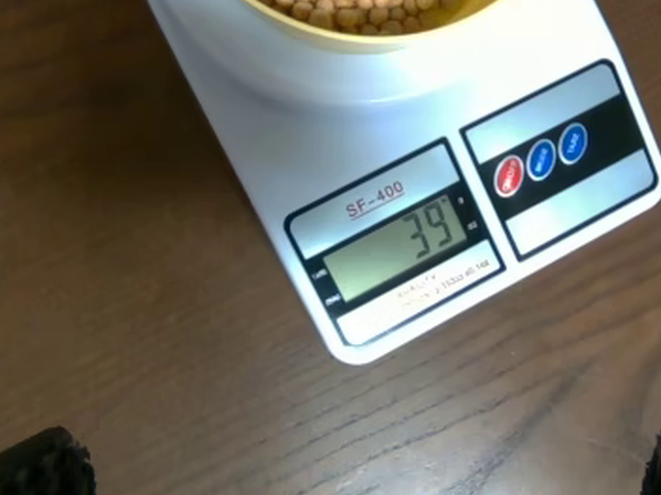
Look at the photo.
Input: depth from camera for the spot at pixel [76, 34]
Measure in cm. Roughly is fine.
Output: 24 cm
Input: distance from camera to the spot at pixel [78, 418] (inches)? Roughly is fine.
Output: 9 in
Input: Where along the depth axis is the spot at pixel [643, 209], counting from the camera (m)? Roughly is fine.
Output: 0.24 m
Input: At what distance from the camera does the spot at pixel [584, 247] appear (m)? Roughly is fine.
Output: 0.25 m
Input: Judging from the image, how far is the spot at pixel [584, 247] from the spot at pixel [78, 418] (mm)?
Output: 210 mm
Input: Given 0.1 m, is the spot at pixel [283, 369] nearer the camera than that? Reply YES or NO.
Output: NO
